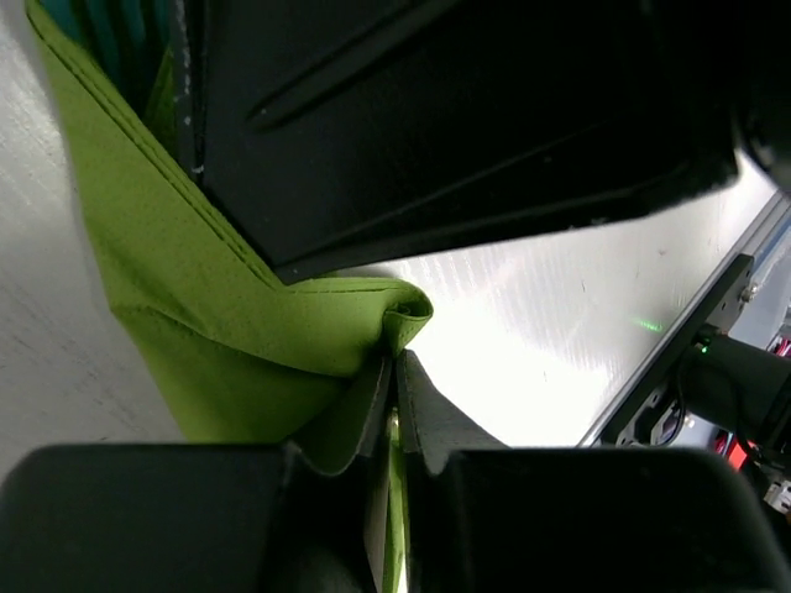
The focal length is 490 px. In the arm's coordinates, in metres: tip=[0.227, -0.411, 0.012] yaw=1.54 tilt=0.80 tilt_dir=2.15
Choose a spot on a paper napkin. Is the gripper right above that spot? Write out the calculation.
Paper napkin: pixel (187, 321)
Where the gripper would land: (385, 355)
Error right in the picture ≈ -0.057 m
Error up in the picture ≈ 0.035 m
Picture right, in the arm's axes = (cos(yaw), sin(yaw)) = (cos(1.54), sin(1.54)) = (0.031, 1.000)
Picture up, in the arm's axes = (-sin(yaw), cos(yaw)) = (-1.000, 0.031)
Move = error right × picture right + error up × picture up = -0.057 × (0.031, 1.000) + 0.035 × (-1.000, 0.031) = (-0.037, -0.056) m
New position = tip + move = (0.227, -0.411) + (-0.037, -0.056) = (0.190, -0.467) m
Distance to move = √((-0.037)² + (-0.056)²) = 0.067 m
Lined up (within 0.02 m)? 0.067 ≥ 0.02, so no
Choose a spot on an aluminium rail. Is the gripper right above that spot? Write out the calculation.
Aluminium rail: pixel (771, 224)
Where the gripper would land: (385, 355)
Error right in the picture ≈ 0.435 m
Error up in the picture ≈ -0.045 m, ignoring height (the point only appears above the landing spot because of the viewpoint)
Picture right, in the arm's axes = (cos(yaw), sin(yaw)) = (cos(1.54), sin(1.54)) = (0.031, 1.000)
Picture up, in the arm's axes = (-sin(yaw), cos(yaw)) = (-1.000, 0.031)
Move = error right × picture right + error up × picture up = 0.435 × (0.031, 1.000) + (-0.045) × (-1.000, 0.031) = (0.058, 0.434) m
New position = tip + move = (0.227, -0.411) + (0.058, 0.434) = (0.285, 0.023) m
Distance to move = √(0.058² + 0.434²) = 0.438 m
Lined up (within 0.02 m)? 0.438 ≥ 0.02, so no
